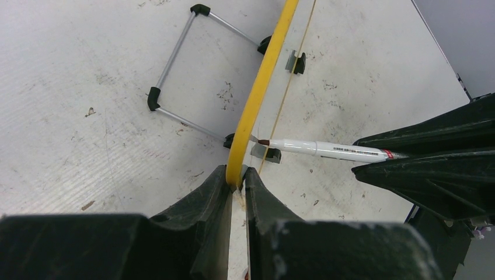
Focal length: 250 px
end effector approach offset of the marker at column 327, row 150 = 1.4 centimetres
lateral correction for the marker at column 327, row 150 = 5.5 centimetres right
